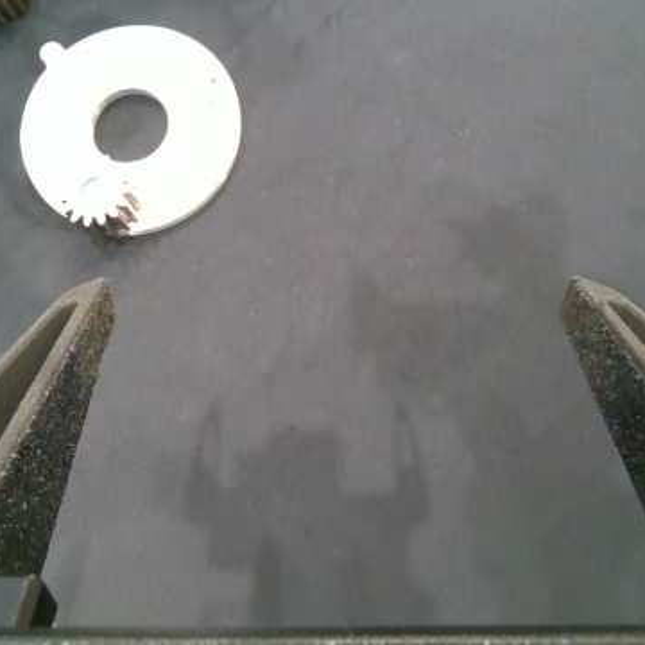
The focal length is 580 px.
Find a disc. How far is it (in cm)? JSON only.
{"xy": [190, 138], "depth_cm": 35.6}
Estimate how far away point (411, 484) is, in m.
0.323
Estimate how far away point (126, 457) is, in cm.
33.4
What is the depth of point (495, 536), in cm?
31.6
